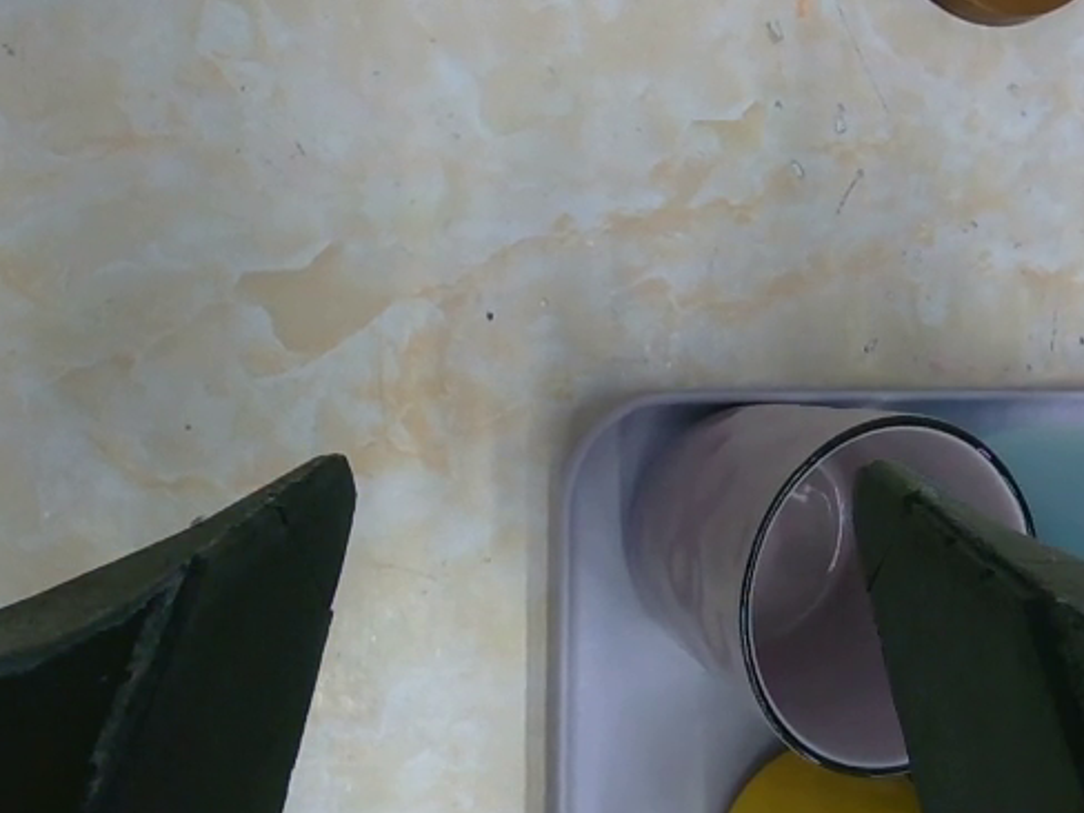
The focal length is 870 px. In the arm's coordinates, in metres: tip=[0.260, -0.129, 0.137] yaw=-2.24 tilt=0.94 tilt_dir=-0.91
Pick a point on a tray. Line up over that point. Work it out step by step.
Tray: pixel (658, 745)
Where the gripper would land: (479, 445)
Gap right in the image ≈ 0.062 m
Gap up in the image ≈ -0.100 m
Image right, in the arm's axes = (cos(yaw), sin(yaw)) = (cos(-2.24), sin(-2.24)) = (-0.620, -0.784)
Image up, in the arm's axes = (-sin(yaw), cos(yaw)) = (0.784, -0.620)
Move = gap right * image right + gap up * image up = 0.062 * (-0.620, -0.784) + (-0.100) * (0.784, -0.620) = (-0.117, 0.013) m
Goal = tip + move = (0.260, -0.129) + (-0.117, 0.013) = (0.143, -0.116) m
Length of the move = sqrt((-0.117)^2 + 0.013^2) = 0.118 m
Lined up before moving (within 0.02 m)? 0.118 >= 0.02, so no
